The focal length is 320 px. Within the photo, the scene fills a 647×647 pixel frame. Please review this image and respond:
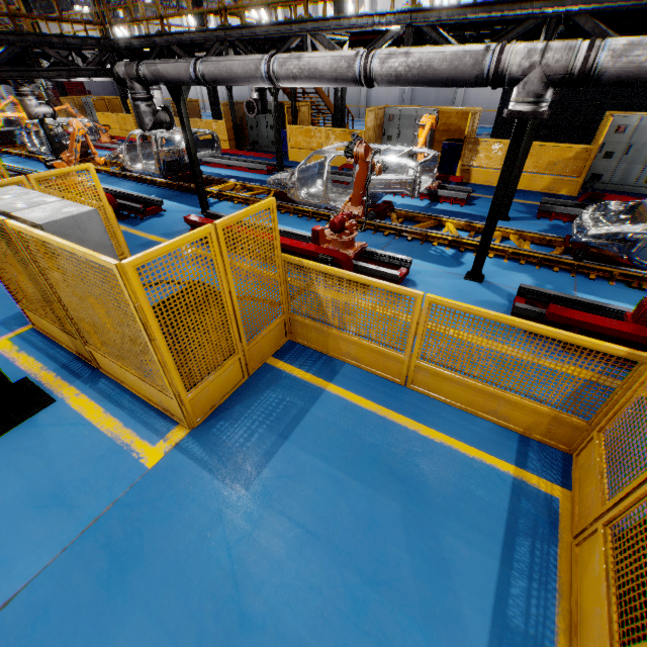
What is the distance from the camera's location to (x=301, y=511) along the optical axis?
127 inches

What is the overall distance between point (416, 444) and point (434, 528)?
2.89 ft

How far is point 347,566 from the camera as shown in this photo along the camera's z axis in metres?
2.85

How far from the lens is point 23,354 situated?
5.09 metres

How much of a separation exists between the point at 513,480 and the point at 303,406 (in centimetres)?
247

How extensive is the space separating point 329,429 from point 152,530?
203 centimetres

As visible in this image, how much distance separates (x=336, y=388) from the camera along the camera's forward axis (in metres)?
4.45

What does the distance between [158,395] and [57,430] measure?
1319 millimetres

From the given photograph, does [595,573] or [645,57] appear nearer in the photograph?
[595,573]

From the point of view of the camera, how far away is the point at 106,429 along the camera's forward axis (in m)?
3.99

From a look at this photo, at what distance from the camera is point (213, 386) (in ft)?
13.4

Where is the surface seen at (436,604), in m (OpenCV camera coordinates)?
(0.92, 2.29, 2.65)

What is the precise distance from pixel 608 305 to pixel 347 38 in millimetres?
7357

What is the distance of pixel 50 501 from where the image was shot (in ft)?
10.9

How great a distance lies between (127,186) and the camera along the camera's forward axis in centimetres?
1264

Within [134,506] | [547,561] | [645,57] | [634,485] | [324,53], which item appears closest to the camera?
[634,485]

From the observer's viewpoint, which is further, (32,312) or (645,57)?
(32,312)

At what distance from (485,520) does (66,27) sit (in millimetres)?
57487

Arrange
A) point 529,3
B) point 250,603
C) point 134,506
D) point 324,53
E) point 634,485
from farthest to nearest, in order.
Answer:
point 324,53, point 529,3, point 134,506, point 250,603, point 634,485

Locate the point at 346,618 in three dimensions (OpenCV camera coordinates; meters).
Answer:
(0.18, 2.35, 2.58)

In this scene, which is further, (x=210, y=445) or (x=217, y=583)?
(x=210, y=445)

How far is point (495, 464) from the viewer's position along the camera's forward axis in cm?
357

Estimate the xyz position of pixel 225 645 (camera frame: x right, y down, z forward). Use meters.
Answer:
(-0.75, 2.46, 2.47)
